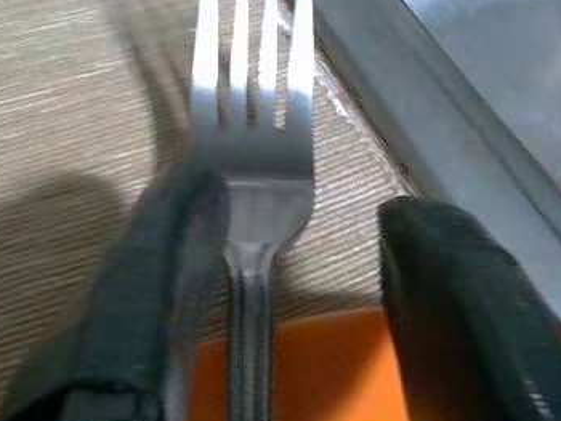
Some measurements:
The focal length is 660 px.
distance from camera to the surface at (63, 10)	17 centimetres
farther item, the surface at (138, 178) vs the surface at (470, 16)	The surface at (470, 16)
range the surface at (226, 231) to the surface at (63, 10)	9 centimetres
